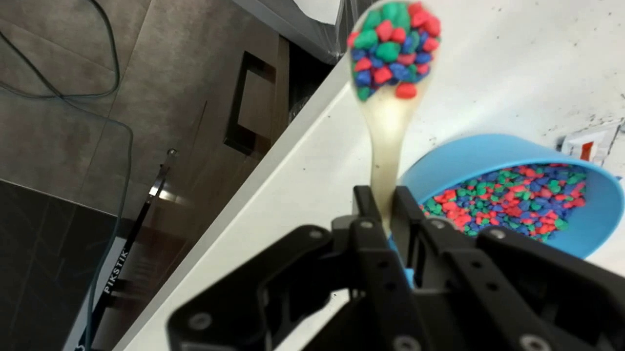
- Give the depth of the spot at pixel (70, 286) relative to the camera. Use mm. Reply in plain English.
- Measured from the camera, the spot at pixel (70, 286) is 2067 mm away.
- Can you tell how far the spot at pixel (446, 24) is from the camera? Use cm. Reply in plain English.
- From the lens, the spot at pixel (446, 24) is about 21.7 cm away.
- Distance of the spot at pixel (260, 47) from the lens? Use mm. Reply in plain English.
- Along the camera's viewing axis, the spot at pixel (260, 47) is 585 mm out.
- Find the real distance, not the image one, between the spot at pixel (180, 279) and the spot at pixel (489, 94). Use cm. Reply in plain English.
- Going straight from the spot at pixel (180, 279) to the spot at pixel (489, 94) covers 37.2 cm.
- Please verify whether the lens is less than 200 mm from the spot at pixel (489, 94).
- no
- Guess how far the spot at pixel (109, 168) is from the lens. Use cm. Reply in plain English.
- In camera coordinates, the spot at pixel (109, 168) has a depth of 143.7 cm.
